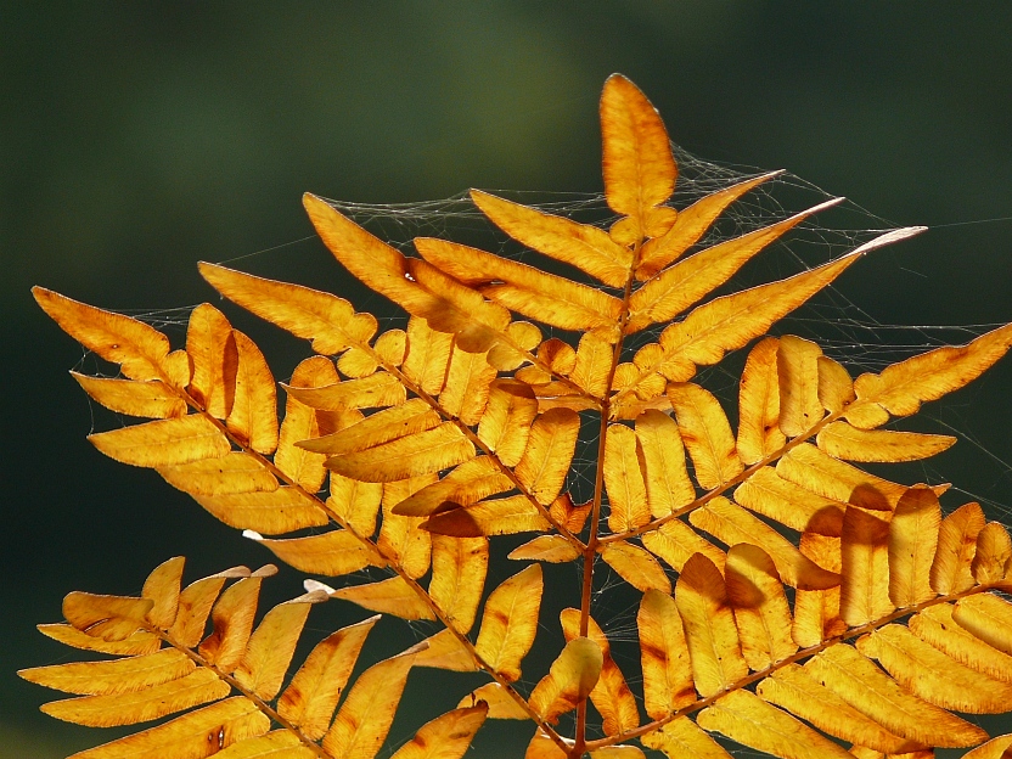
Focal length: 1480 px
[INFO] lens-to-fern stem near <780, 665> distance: 44.0 centimetres
